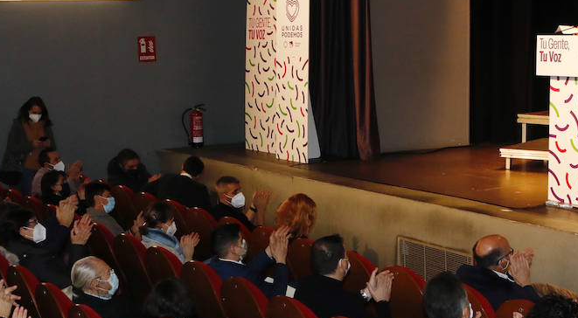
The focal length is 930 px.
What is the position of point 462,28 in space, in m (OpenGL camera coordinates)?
(1.73, 1.31, -9.18)

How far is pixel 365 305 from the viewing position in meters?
4.39

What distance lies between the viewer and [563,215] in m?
5.51

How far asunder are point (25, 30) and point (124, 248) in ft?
14.9

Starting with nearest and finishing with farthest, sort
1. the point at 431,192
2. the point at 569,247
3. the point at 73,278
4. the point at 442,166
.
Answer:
the point at 73,278, the point at 569,247, the point at 431,192, the point at 442,166

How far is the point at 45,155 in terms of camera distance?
7.81 meters

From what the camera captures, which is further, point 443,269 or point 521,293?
point 443,269

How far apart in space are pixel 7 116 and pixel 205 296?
5.23m

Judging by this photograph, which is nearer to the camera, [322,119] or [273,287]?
[273,287]

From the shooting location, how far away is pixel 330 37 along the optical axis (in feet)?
27.9

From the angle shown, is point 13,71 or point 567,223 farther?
point 13,71

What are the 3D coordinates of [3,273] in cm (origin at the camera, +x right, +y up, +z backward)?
(-134, -54, -454)

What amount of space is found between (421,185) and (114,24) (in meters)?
3.94

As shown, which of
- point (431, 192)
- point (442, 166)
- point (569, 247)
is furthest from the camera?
point (442, 166)

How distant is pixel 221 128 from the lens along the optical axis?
32.6 ft

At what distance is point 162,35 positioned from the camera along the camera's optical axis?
9.54 meters

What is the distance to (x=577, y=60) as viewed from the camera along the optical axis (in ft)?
17.7

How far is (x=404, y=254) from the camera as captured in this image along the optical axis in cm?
624

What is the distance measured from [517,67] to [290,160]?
2.62 m

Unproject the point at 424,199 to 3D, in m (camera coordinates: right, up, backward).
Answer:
(0.91, -0.27, -6.17)

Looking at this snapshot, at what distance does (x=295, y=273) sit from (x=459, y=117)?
14.8 feet

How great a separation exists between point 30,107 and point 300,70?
250cm

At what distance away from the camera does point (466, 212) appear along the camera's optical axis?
5709 mm
